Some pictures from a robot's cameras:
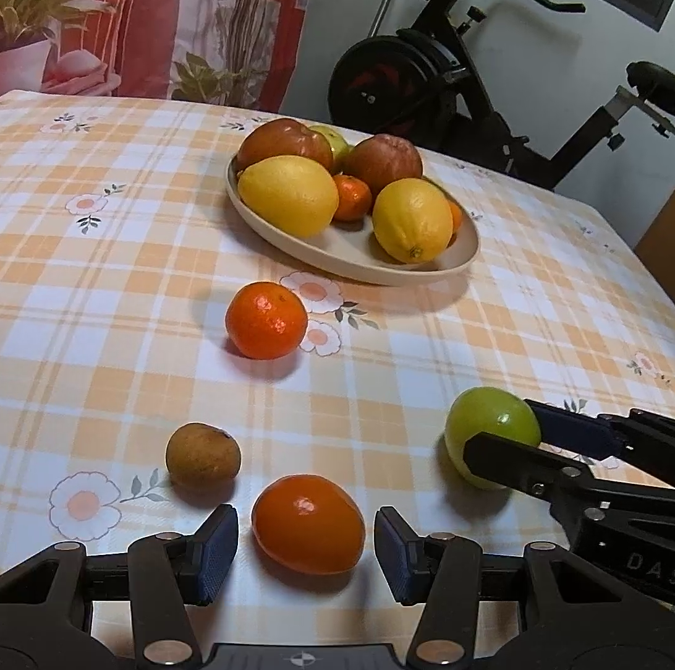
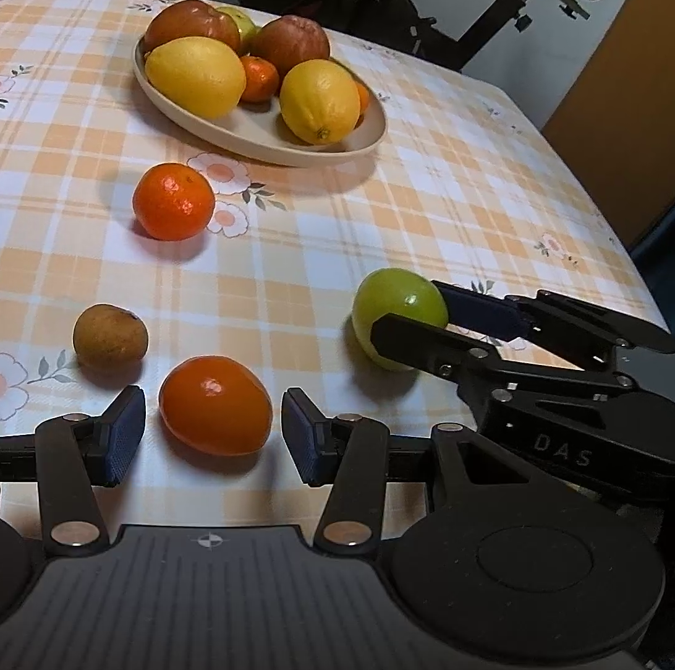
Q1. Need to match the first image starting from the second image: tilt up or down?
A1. Up.

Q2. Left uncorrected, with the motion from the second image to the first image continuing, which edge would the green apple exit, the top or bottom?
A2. Bottom.

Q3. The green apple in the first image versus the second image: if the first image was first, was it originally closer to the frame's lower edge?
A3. Yes.

